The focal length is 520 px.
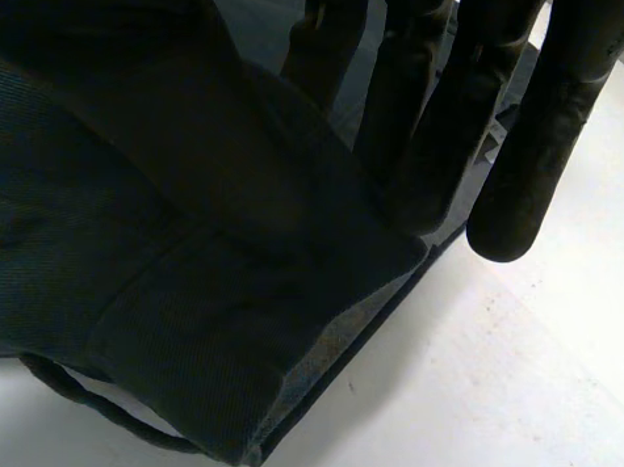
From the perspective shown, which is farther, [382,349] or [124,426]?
[382,349]

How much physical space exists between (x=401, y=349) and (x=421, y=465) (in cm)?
3.9

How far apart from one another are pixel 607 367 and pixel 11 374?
0.224m

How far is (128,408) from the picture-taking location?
0.142m

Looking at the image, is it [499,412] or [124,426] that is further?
[499,412]

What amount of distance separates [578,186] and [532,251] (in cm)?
10.1

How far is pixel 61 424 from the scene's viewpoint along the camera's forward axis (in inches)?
5.15

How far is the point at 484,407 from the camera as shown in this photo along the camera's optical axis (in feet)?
0.581

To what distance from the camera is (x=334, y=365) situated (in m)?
0.166

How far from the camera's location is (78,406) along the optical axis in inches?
5.29

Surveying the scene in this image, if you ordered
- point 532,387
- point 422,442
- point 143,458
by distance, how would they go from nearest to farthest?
point 143,458
point 422,442
point 532,387

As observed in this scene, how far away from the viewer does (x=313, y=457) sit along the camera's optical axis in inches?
5.72

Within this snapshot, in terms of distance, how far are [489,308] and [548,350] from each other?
0.031 m

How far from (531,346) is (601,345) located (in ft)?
0.151

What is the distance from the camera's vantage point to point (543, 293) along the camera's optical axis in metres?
0.234

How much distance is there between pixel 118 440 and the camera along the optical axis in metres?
0.134

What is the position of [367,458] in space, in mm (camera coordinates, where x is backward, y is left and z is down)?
(-150, -16, 67)

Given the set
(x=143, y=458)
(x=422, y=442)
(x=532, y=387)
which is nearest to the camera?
(x=143, y=458)

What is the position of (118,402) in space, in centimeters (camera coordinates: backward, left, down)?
(-14.2, 5.2, 4.6)

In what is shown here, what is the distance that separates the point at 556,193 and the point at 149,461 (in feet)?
0.881

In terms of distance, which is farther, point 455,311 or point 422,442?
point 455,311

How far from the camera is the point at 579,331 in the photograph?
8.92 inches

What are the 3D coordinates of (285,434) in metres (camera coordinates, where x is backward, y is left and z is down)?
(-0.147, 0.007, 0.058)
